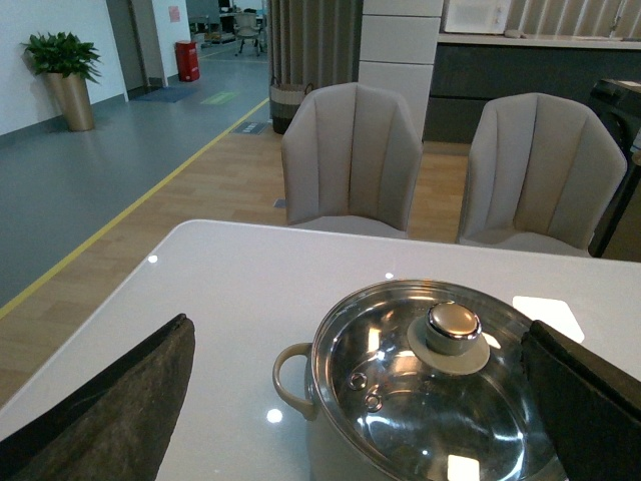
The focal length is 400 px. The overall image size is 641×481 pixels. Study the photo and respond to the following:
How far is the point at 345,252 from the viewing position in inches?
30.88

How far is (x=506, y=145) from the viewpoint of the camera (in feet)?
4.301

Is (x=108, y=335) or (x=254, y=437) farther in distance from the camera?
(x=108, y=335)

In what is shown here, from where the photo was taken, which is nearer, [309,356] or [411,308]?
[309,356]

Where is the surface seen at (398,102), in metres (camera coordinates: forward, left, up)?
(1.283, -0.252, 0.463)

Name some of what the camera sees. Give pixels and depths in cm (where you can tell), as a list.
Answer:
- lid knob (453, 326): 32.1 cm
- pot (421, 400)

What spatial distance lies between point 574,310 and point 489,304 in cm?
32.0

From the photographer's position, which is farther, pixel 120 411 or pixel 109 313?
pixel 109 313

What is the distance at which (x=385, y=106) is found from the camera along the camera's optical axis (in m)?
1.304

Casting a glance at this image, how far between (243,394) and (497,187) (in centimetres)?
118.8

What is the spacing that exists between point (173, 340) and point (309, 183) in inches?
54.85

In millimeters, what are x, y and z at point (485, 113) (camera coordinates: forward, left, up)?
(1292, -538, 433)

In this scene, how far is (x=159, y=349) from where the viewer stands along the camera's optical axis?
0.274 feet

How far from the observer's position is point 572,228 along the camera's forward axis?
1361 mm

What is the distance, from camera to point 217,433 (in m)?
0.448

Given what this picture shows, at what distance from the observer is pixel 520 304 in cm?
65.9

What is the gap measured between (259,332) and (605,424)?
21.56 inches

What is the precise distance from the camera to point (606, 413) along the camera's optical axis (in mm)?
75
